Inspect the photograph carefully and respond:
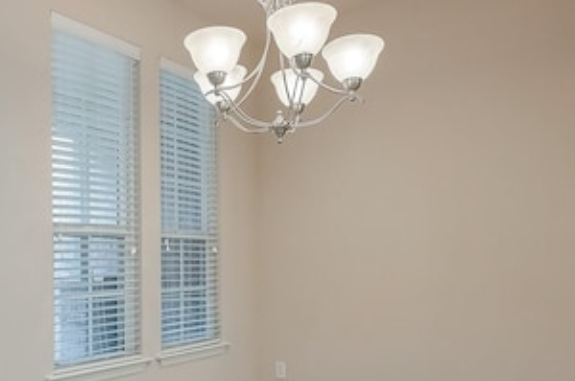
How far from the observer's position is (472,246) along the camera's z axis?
3.18 meters

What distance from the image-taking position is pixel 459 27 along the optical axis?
11.2 ft

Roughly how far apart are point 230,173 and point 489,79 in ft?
5.70

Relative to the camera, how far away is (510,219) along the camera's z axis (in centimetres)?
311

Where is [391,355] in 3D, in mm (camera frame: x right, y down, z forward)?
(667, 1127, 3308)

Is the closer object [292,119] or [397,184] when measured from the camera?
[292,119]

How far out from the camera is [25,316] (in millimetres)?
2169

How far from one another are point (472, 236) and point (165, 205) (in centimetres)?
191

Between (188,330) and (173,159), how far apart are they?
3.91ft

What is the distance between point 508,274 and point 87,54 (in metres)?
2.75

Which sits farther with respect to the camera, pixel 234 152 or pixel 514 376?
pixel 234 152

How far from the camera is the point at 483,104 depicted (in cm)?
327

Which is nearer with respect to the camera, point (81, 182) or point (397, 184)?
point (81, 182)

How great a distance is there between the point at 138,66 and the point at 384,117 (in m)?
1.66

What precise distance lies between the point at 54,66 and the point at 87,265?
110 centimetres

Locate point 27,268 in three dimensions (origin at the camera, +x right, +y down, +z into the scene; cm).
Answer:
(-133, 39, 221)

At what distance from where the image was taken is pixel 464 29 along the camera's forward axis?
11.1 ft

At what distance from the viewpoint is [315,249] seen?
3.67 metres

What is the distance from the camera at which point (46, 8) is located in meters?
2.51

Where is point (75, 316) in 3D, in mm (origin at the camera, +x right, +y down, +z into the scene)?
(-1189, 705, 2445)

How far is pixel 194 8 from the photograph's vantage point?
3.55 m

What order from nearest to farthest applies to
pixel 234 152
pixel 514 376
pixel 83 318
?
pixel 83 318 → pixel 514 376 → pixel 234 152

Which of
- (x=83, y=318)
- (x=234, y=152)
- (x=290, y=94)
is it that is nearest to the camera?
(x=290, y=94)
